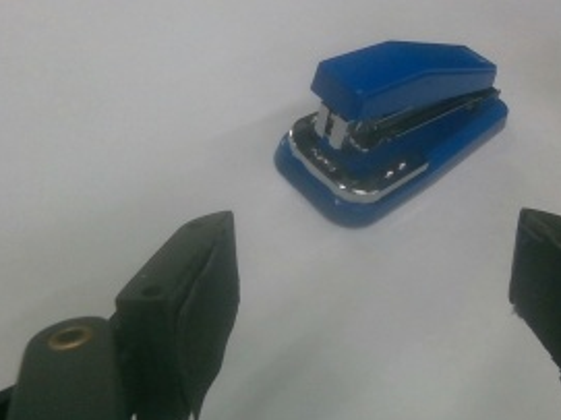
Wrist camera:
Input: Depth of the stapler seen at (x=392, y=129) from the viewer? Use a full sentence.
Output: The stapler seen at (x=392, y=129) appears at a camera distance of 19.1 cm.
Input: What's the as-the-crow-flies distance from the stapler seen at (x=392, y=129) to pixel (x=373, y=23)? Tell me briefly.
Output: Straight-line distance, the stapler seen at (x=392, y=129) to pixel (x=373, y=23): 14.7 cm.
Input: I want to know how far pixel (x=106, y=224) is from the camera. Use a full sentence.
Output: Looking through the camera, pixel (x=106, y=224) is about 18.0 cm away.
